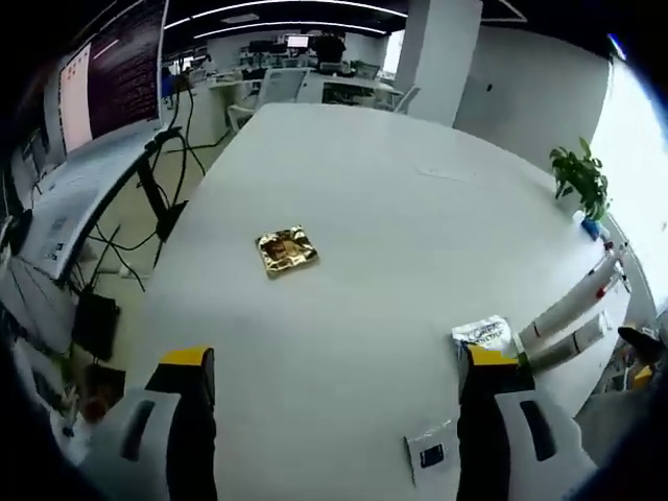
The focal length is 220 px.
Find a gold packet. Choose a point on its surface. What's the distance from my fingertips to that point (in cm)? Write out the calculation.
Where the fingertips would meet: pixel (334, 335), depth ≈ 12.4 cm
Gold packet: pixel (286, 249), depth ≈ 26.0 cm
Ahead = object depth - fingertip depth = 26.0 - 12.4 = 13.6 cm
Right of the fingertips ≈ -6.0 cm
Down from the fingertips ≈ -5.1 cm
Total distance = √(ahead² + right² + down²) = √(13.6² + (-6.0)² + (-5.1)²) = 15.7 cm
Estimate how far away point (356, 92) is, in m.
2.49
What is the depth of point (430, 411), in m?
0.15
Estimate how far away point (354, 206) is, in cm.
33.4
